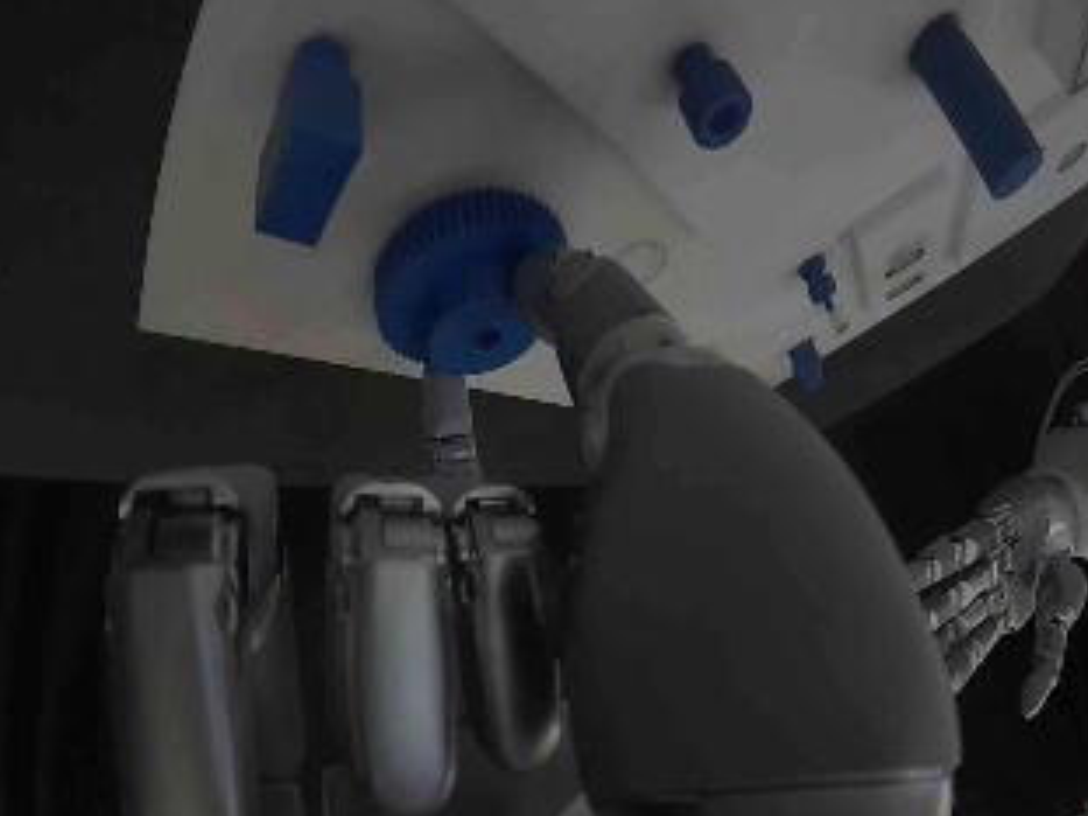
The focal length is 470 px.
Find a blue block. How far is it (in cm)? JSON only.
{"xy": [313, 134], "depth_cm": 6.1}
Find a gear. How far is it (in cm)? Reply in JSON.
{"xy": [460, 271], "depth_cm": 12.0}
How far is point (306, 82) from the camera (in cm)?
6.3
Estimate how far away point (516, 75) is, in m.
0.091
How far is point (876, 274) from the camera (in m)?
0.214
